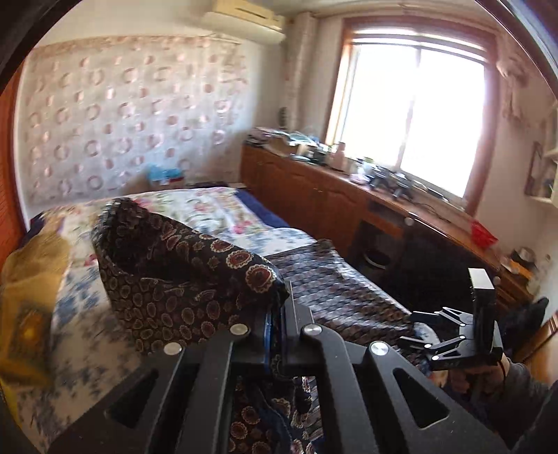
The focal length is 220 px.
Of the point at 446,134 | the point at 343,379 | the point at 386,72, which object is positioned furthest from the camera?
the point at 386,72

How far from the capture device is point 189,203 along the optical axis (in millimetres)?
1193

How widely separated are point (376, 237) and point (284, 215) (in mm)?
822

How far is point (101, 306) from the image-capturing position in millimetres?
232

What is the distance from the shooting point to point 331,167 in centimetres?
169.9

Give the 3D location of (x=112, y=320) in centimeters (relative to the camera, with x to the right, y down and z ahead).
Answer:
(-23.2, 12.4, 21.6)

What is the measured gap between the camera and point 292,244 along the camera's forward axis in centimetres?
50.3

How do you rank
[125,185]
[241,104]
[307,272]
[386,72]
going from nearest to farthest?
[307,272] → [386,72] → [125,185] → [241,104]

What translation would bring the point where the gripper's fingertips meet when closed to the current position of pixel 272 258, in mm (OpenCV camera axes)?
(-9, 16, 284)

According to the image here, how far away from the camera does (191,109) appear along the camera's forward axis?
1.63 meters

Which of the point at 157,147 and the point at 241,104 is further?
the point at 241,104

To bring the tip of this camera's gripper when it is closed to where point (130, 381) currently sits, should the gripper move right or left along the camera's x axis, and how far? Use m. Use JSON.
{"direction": "left", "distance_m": 0.049}

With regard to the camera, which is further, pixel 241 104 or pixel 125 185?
pixel 241 104

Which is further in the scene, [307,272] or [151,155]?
[151,155]

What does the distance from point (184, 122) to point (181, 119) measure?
3.8 centimetres

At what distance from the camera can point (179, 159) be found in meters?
1.80

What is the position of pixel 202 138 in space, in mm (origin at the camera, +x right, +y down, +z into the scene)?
(-719, -899, 1836)

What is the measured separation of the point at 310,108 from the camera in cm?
188.2

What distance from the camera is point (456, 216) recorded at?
110.3 cm

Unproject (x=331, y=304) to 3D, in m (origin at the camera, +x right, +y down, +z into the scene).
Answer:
(0.089, 0.120, 0.331)

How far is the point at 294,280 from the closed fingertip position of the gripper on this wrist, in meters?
0.24

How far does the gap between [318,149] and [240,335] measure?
77.30 inches

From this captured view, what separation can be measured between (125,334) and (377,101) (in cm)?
208.9

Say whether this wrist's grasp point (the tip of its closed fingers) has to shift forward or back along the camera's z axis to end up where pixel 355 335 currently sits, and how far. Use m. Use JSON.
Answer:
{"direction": "forward", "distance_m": 0.151}

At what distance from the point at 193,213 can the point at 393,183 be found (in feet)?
4.28

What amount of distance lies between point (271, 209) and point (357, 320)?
1.77m

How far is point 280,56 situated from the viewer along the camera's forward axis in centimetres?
181.6
